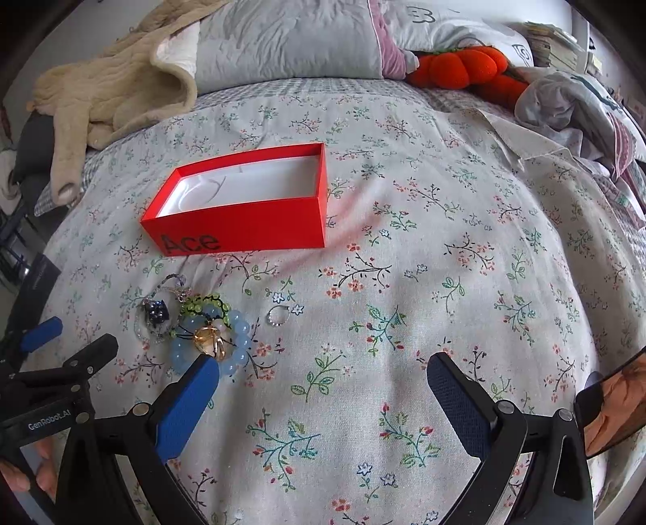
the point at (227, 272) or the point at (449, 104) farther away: The point at (449, 104).
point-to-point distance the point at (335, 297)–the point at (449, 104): 0.597m.
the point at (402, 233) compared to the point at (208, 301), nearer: The point at (208, 301).
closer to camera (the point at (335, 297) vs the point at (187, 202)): The point at (335, 297).
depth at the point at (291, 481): 0.118m.
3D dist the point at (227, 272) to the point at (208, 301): 0.036m.
